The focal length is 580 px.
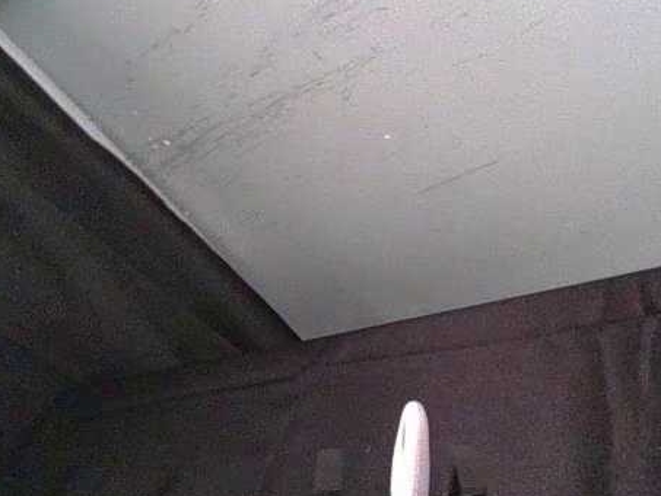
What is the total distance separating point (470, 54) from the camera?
0.618 metres

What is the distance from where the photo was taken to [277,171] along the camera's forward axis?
2.740ft

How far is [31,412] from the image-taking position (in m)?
0.892

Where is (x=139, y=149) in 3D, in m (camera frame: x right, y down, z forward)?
(-0.295, -0.152, 0.906)

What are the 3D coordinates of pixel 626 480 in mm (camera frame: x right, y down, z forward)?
(150, 118, 279)

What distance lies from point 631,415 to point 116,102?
0.789 m

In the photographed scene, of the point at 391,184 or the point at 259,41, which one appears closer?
the point at 259,41

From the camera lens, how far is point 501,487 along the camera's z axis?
32.1cm

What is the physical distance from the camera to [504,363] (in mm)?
382

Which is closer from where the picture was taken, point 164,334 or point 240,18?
point 240,18

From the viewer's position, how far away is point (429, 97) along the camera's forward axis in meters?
0.668

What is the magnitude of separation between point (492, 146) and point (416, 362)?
1.145 feet

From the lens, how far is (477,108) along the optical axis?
2.154 feet

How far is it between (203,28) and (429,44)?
28.2cm

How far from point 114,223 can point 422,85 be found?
537mm

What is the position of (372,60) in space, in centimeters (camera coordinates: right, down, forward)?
(5.0, -21.6, 66.4)

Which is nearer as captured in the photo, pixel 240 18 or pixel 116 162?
pixel 240 18

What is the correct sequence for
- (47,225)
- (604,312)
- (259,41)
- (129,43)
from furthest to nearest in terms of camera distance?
(47,225) > (129,43) > (259,41) > (604,312)

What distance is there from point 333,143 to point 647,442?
558 millimetres

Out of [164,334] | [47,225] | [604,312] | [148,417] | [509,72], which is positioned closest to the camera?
[604,312]

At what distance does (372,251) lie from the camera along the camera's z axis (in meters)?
0.878

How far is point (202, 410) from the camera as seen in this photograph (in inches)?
23.25

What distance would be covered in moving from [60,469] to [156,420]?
0.171 m
